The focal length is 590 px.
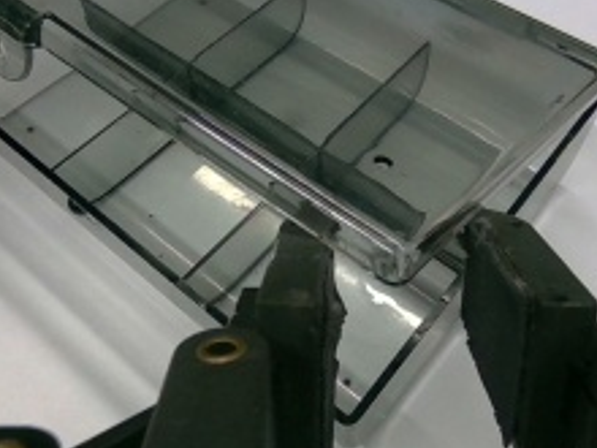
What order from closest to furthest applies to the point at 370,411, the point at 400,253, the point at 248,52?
the point at 400,253, the point at 370,411, the point at 248,52

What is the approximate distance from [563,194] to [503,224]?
117mm

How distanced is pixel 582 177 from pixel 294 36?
12.5 cm

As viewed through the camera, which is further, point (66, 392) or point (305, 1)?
point (305, 1)

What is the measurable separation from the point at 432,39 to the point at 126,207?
4.69 inches

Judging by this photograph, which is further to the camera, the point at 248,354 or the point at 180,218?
the point at 180,218

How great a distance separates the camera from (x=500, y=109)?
202 millimetres

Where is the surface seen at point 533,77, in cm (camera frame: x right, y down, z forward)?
(7.5, -4.7, 18.1)

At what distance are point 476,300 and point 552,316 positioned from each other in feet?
0.065

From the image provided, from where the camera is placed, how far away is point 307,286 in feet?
0.259

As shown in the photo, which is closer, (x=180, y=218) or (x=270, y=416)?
(x=270, y=416)

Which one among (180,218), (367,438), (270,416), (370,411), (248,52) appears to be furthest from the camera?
(248,52)

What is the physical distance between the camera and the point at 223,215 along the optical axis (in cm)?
19.9

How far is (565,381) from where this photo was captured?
0.235ft

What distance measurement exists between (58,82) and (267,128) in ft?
0.321

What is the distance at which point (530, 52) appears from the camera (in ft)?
0.571

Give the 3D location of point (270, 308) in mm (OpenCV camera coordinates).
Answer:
(-3, 11, 75)

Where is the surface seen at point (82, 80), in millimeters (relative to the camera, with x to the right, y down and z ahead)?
(-84, -57, 240)

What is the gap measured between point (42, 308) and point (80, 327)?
1.5cm

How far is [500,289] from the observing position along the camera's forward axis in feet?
0.259

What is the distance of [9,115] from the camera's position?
0.233 metres

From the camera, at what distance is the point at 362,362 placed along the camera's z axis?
169 millimetres

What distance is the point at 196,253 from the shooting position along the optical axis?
193 millimetres
